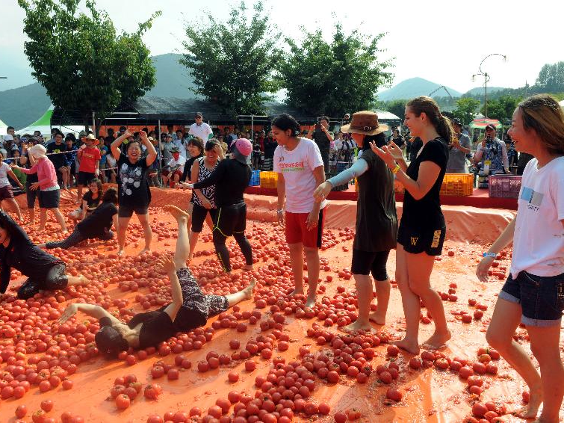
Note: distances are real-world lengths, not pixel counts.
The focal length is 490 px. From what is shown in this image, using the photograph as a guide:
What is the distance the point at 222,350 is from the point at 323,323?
1.11 meters

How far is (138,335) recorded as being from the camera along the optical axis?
440cm

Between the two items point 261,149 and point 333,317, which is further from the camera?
point 261,149

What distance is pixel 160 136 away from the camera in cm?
1746

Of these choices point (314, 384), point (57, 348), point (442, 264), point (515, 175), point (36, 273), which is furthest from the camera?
point (515, 175)

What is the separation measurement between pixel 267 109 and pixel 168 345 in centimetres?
2251

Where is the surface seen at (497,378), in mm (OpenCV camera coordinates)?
(1705, 1319, 3896)

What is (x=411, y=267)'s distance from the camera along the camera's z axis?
3885 mm

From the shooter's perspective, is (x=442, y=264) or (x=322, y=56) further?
(x=322, y=56)

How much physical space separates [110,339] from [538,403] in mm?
3339

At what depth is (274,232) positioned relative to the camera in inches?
397

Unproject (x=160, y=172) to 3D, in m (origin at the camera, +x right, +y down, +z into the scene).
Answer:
(-4.00, -1.29, 15.99)

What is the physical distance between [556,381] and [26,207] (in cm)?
1321

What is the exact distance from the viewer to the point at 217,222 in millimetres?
6480

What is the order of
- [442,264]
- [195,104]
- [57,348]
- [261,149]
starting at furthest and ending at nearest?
[195,104] > [261,149] > [442,264] > [57,348]

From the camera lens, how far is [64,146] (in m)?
14.3

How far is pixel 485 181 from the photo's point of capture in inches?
461

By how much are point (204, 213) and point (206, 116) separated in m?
16.7

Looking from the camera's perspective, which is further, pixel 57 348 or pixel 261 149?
pixel 261 149

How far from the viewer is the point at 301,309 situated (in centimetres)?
525

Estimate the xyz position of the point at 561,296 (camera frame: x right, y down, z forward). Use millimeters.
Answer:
(1500, 456, 2656)

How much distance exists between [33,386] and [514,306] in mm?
3704

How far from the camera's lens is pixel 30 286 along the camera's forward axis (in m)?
5.99
